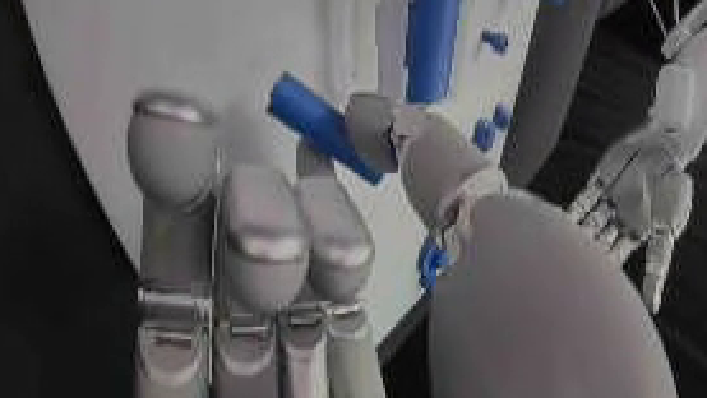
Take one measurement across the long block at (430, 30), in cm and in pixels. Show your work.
Physical size ≈ 2.5 cm
Opposite edges: (406, 28), (455, 33)
Apparent size = √((455 − 406)² + (33 − 28)²) = 49 px
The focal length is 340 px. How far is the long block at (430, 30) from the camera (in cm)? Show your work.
Distance from the camera = focal length × physical size ÷ apparent size = 340 × 2.5 ÷ 49 = 17.3 cm
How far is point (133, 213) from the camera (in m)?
0.12
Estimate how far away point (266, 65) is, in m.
0.13
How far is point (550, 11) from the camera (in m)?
0.36
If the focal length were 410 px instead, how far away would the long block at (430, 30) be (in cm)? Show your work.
Distance from the camera = focal length × physical size ÷ apparent size = 410 × 2.5 ÷ 49 = 20.9 cm
